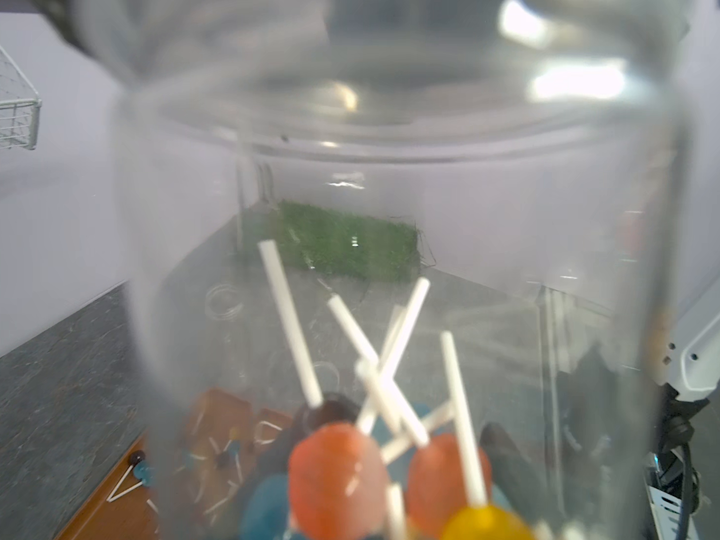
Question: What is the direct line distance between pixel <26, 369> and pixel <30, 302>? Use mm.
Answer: It comes to 95 mm.

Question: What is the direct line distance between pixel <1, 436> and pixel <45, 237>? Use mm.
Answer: It comes to 240 mm.

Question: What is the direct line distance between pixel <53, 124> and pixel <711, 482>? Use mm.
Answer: It comes to 955 mm.

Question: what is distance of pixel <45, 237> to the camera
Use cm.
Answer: It's about 49.3 cm away.

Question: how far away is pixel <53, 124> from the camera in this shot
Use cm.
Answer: That's 46.8 cm.

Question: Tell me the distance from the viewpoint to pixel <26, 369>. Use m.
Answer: Estimated at 0.454 m.

